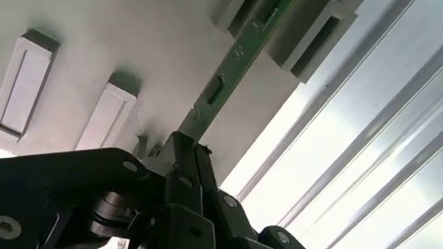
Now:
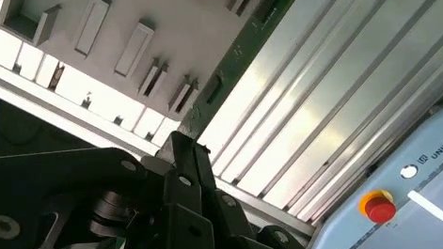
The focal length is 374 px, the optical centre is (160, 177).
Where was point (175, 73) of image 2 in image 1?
hidden
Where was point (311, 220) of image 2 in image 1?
out of view
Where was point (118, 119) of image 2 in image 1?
hidden
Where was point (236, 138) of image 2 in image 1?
hidden
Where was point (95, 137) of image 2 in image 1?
hidden
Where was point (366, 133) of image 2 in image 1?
out of view
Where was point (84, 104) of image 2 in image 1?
hidden
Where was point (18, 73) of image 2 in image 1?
out of view
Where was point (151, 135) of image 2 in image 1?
hidden
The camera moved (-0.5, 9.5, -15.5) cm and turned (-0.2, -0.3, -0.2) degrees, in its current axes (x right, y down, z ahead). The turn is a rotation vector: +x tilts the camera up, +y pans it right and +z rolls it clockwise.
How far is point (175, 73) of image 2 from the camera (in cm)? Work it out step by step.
Same point in image 1: hidden, so can't triangulate
Depth ≈ 38.1 cm
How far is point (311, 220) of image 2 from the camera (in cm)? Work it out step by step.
Same point in image 1: out of view, so can't triangulate
Depth ≈ 48.9 cm
